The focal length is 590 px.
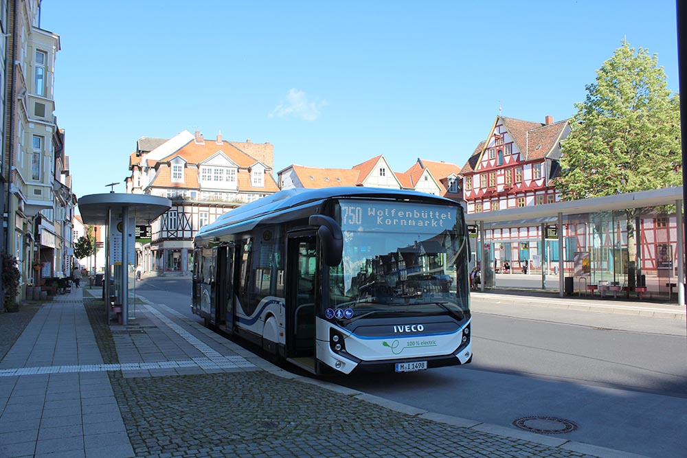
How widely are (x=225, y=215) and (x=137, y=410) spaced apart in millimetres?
9557

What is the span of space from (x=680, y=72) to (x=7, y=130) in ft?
70.1

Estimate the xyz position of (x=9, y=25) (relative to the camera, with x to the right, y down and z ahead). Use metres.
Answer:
(-11.44, -6.99, 20.19)

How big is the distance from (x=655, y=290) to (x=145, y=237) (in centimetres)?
1839

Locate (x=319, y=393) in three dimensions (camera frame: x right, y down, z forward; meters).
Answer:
(-0.30, 2.05, 7.34)

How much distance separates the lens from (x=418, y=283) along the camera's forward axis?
808cm

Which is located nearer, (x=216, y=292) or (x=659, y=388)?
(x=659, y=388)

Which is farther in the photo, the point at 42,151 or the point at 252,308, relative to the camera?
the point at 42,151

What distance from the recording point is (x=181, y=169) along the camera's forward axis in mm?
65562

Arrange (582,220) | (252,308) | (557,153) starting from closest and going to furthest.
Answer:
(252,308) → (582,220) → (557,153)

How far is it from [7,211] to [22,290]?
17.3 feet

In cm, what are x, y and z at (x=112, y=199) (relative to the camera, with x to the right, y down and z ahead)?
(-568, -73, 1448)

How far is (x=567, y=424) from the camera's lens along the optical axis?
6145mm

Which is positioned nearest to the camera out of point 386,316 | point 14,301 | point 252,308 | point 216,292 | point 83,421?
point 83,421

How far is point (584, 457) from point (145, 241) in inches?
657

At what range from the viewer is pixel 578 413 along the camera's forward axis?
662 centimetres

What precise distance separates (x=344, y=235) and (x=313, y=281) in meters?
0.93

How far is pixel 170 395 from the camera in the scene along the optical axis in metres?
7.08

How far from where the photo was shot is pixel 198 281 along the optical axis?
16.4m

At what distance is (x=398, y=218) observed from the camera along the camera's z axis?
26.9ft

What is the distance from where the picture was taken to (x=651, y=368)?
9227 mm

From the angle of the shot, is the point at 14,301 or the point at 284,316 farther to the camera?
the point at 14,301

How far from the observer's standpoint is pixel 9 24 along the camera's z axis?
20203mm
